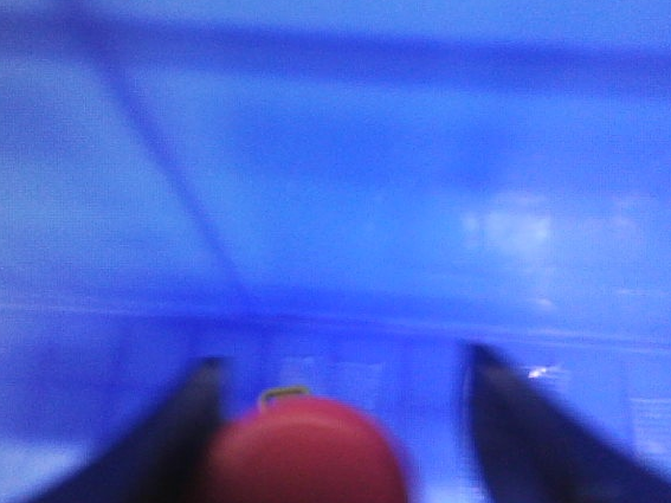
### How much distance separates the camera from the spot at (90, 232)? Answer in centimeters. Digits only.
13.1

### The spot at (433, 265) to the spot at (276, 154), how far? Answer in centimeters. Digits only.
5.4

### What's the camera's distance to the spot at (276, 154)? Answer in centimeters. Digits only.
9.5

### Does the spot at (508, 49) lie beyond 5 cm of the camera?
Yep.

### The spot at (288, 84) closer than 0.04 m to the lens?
Nope.

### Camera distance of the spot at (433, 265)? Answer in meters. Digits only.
0.135

